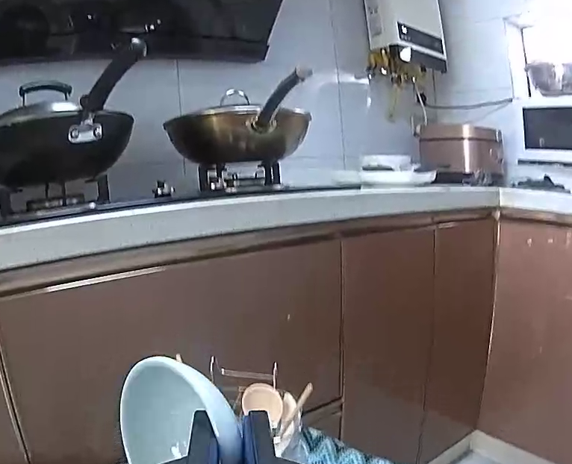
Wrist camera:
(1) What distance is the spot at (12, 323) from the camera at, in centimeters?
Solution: 47.5
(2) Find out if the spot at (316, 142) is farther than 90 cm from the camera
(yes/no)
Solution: Yes.
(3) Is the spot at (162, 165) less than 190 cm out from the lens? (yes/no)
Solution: Yes.
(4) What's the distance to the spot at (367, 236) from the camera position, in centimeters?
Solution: 83.4
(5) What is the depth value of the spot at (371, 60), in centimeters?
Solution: 160.3
